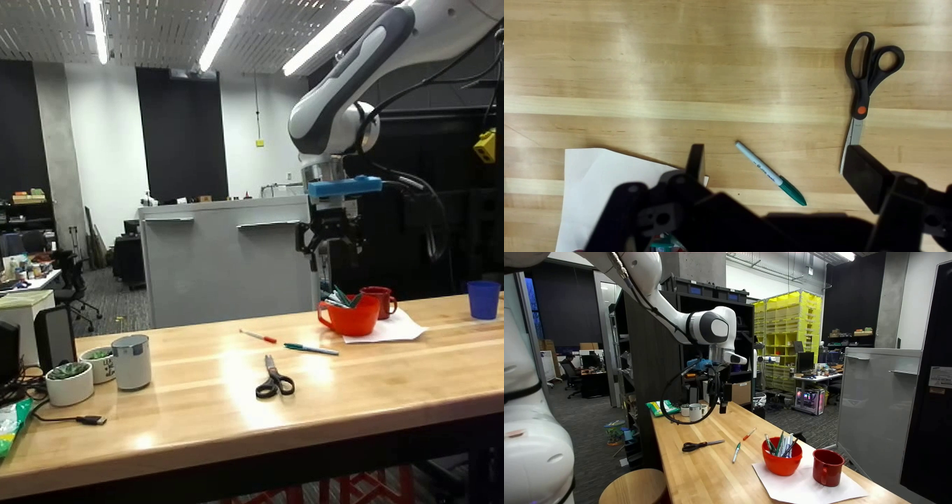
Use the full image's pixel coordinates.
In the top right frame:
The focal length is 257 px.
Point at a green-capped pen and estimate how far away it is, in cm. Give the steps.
Position in the image: (763, 168)
Edge pixels: (735, 141), (806, 204)
Apparent span = sqrt((806 - 735)**2 + (204 - 141)**2) = 95 px
Physical span ~ 14.6 cm
Depth = focal length * physical span / apparent span = 257 * 14.6 / 95 = 39.5 cm
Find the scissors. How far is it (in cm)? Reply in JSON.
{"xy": [861, 94], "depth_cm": 34.3}
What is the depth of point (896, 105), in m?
0.358
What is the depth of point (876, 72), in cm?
34.0
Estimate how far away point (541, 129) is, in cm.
38.6
